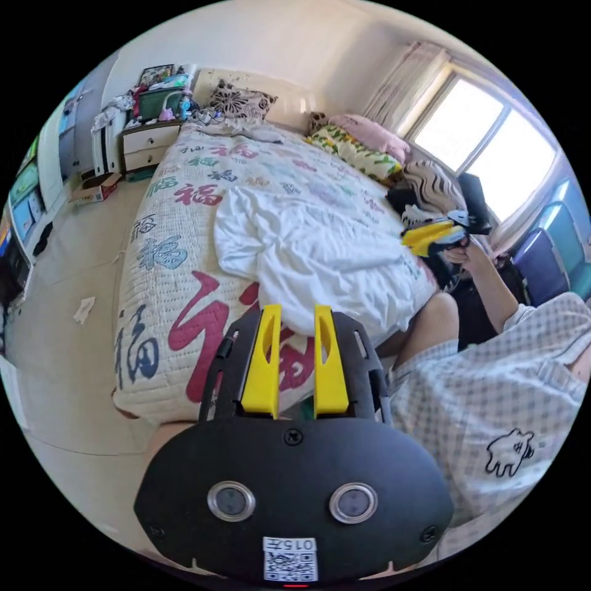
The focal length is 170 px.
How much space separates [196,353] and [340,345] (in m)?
0.150

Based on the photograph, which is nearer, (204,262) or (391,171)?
(204,262)

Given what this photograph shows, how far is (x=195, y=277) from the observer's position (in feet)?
0.671

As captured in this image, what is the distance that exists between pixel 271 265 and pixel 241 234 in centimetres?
9.0

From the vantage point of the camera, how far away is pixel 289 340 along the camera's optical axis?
0.705ft

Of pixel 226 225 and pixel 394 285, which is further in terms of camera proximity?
pixel 394 285

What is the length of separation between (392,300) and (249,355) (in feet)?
1.158

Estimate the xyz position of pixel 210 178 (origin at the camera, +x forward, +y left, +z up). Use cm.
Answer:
(36.7, 23.8, 33.6)

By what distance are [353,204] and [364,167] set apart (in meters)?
0.985

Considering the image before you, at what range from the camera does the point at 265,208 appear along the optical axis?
0.346 metres

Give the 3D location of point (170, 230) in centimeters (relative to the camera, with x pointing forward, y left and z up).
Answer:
(23.4, 21.9, 12.0)

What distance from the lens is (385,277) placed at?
1.252ft

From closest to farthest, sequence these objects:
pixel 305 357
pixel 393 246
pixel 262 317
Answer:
pixel 262 317
pixel 305 357
pixel 393 246

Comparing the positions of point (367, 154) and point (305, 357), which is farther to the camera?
point (367, 154)

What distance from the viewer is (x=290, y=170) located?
1.762ft

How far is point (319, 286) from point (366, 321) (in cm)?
10.8

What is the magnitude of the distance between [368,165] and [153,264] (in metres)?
1.582

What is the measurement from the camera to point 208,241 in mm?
249

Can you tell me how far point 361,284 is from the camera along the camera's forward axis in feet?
1.076

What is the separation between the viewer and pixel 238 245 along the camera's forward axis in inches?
10.41

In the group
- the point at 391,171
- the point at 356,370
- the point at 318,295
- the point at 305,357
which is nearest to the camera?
the point at 356,370

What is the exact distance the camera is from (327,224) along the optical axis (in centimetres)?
40.6

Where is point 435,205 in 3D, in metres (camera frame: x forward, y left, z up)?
(0.834, -0.937, 0.642)
